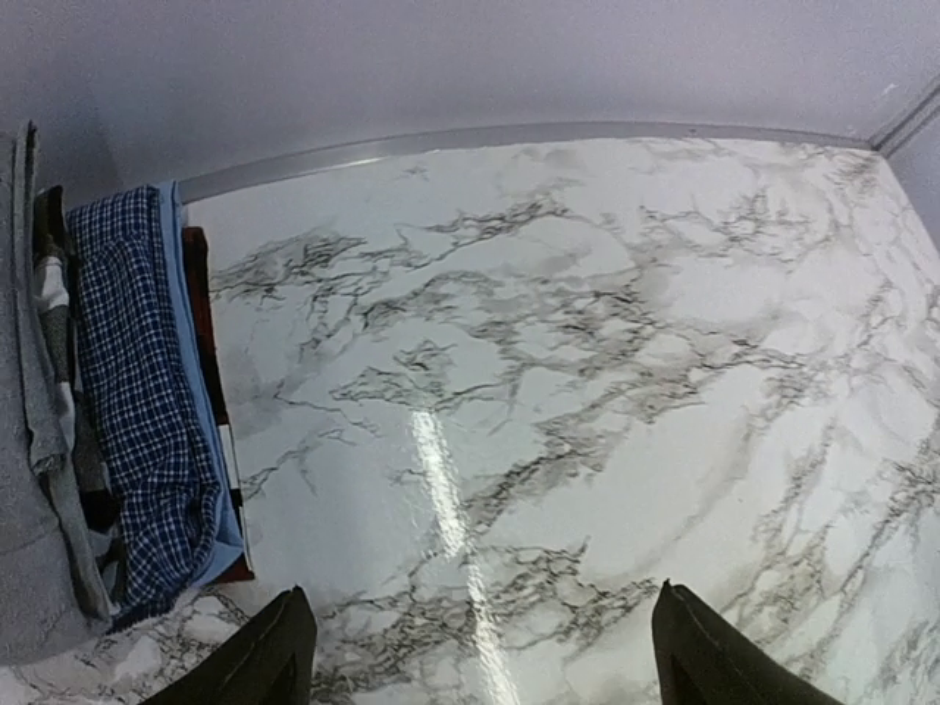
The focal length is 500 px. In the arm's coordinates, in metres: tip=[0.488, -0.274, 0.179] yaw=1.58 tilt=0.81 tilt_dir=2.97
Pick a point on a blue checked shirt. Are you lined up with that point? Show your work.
Blue checked shirt: pixel (165, 483)
Going straight down, the gripper lands at: (431, 573)
Gap right in the picture ≈ -0.121 m
Gap up in the picture ≈ 0.034 m
Picture right, in the arm's axes = (cos(yaw), sin(yaw)) = (cos(1.58), sin(1.58)) = (-0.009, 1.000)
Picture up, in the arm's axes = (-sin(yaw), cos(yaw)) = (-1.000, -0.009)
Move = gap right × picture right + gap up × picture up = -0.121 × (-0.009, 1.000) + 0.034 × (-1.000, -0.009) = (-0.033, -0.121) m
Target = tip + move = (0.488, -0.274) + (-0.033, -0.121) = (0.455, -0.395) m
Length of the move = √((-0.033)² + (-0.121)²) = 0.125 m
Lined up (within 0.02 m)? 0.125 ≥ 0.02, so no
